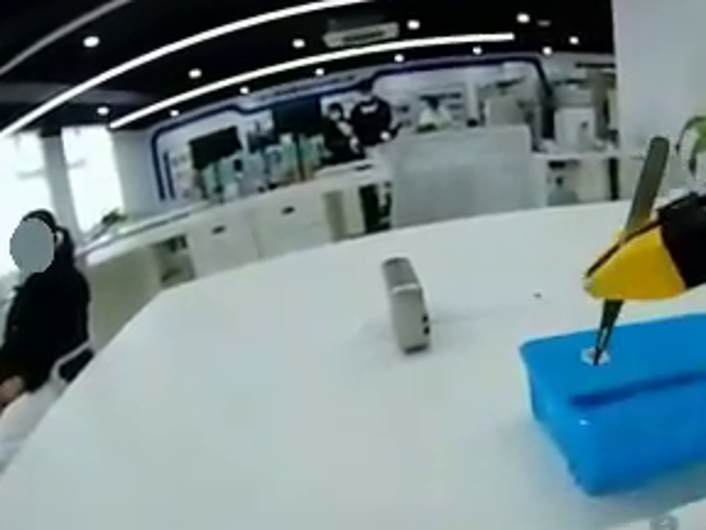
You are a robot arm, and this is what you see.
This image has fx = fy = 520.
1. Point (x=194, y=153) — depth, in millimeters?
5345 millimeters
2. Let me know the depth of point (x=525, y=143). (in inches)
65.4 inches
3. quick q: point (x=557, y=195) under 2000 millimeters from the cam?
no
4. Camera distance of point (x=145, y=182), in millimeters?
6179 millimeters
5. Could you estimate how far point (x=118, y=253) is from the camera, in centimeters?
314.7 centimeters
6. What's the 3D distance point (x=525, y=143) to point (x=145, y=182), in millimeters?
5589 millimeters
